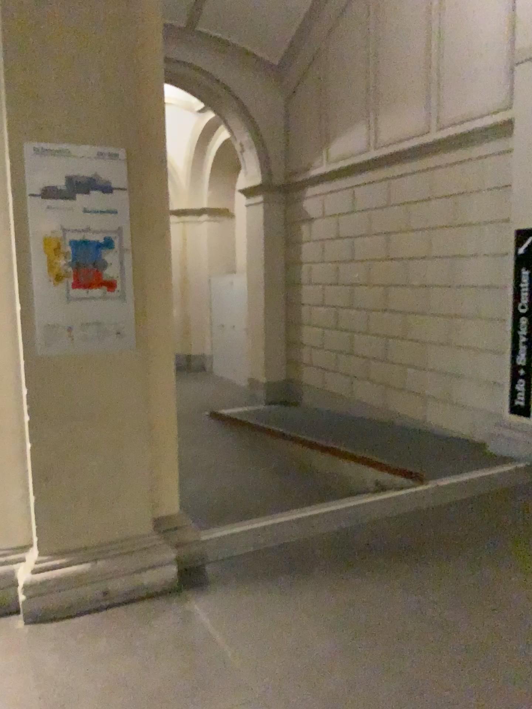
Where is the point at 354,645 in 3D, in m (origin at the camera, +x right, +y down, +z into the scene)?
(0.36, 1.20, 2.44)

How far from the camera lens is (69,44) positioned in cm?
252

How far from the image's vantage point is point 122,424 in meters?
2.84

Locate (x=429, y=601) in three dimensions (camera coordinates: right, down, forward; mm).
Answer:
(749, 1147, 2752)

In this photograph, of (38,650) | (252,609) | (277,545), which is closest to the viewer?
(38,650)

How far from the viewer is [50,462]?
2.69m

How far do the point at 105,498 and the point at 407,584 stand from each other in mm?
1515

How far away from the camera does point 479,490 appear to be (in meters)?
4.01

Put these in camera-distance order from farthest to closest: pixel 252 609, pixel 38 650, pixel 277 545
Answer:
pixel 277 545, pixel 252 609, pixel 38 650

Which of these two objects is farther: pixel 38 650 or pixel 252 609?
pixel 252 609

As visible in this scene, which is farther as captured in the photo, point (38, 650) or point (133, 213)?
point (133, 213)

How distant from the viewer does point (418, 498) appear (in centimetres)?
390

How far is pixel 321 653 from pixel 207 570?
0.83 m

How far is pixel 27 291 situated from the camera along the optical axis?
2.56 m

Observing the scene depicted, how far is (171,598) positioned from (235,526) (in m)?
0.65

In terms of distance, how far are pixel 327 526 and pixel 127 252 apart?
1.96 metres

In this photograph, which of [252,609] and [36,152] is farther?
[252,609]

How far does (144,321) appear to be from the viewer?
2.93m

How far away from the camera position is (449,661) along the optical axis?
233 cm

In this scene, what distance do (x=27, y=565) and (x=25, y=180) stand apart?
1.69 m

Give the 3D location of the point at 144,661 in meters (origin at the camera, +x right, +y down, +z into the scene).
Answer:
(-0.49, 1.23, 2.36)

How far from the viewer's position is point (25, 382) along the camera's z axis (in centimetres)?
259

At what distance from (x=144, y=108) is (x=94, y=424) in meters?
1.51
